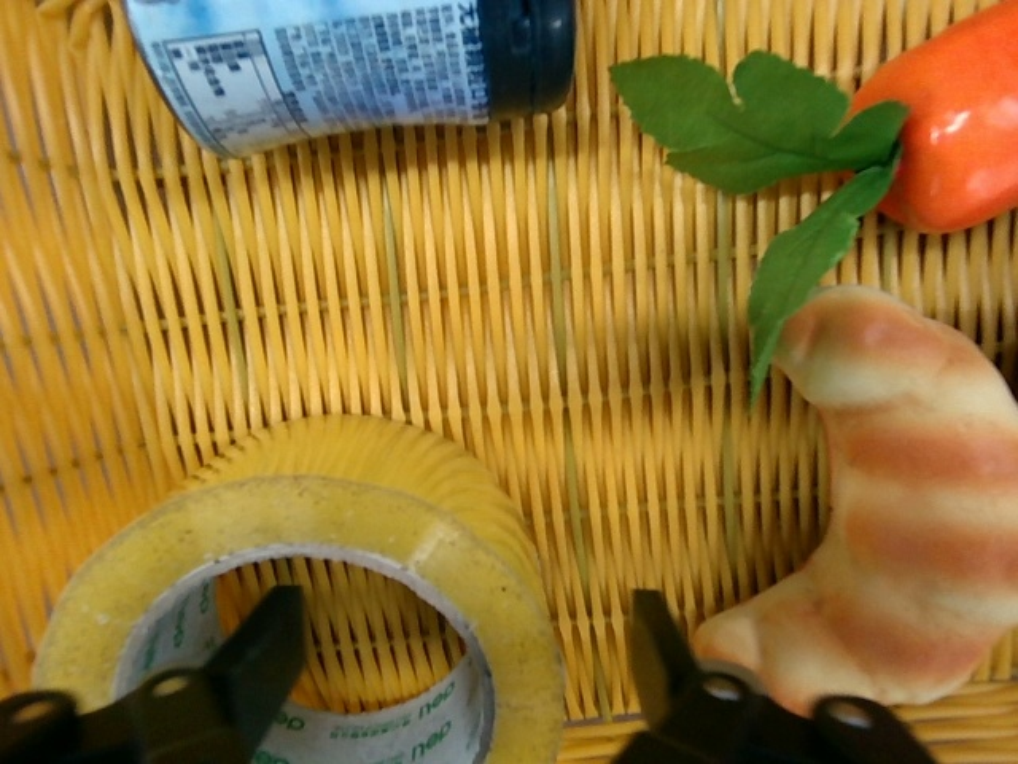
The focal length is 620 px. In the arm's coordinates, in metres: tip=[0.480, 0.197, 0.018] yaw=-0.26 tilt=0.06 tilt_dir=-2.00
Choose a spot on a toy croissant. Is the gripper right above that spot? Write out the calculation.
Toy croissant: at (907, 508)
Spot straight below the gripper: (472, 608)
Error right in the image ≈ 0.103 m
Error up in the image ≈ 0.034 m
Image right, in the arm's axes = (cos(yaw), sin(yaw)) = (cos(-0.26), sin(-0.26)) = (0.966, -0.257)
Image up, in the arm's axes = (-sin(yaw), cos(yaw)) = (0.257, 0.966)
Move = error right * image right + error up * image up = 0.103 * (0.966, -0.257) + 0.034 * (0.257, 0.966) = (0.108, 0.006) m
New position = tip + move = (0.480, 0.197) + (0.108, 0.006) = (0.588, 0.203) m
Length of the move = sqrt(0.108^2 + 0.006^2) = 0.108 m
Lined up (within 0.02 m)? 0.108 >= 0.02, so no
